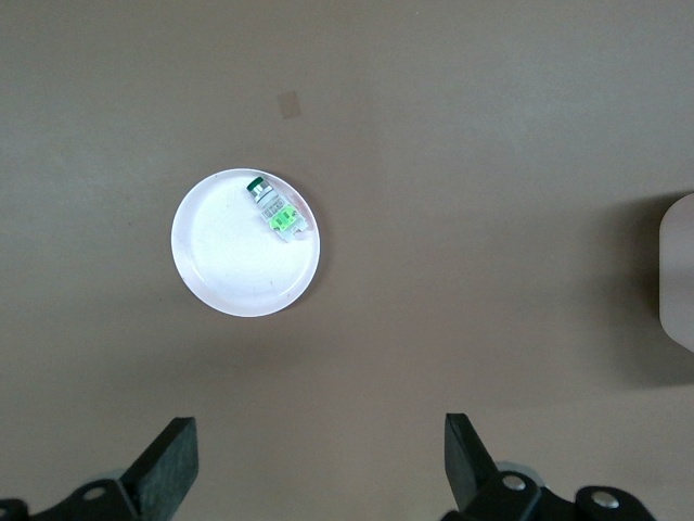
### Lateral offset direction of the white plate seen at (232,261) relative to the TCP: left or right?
Left.

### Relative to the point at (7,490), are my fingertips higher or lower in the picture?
Higher.

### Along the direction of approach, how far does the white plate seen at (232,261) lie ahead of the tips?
0.382 m.

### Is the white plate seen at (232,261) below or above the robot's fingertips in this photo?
Above.

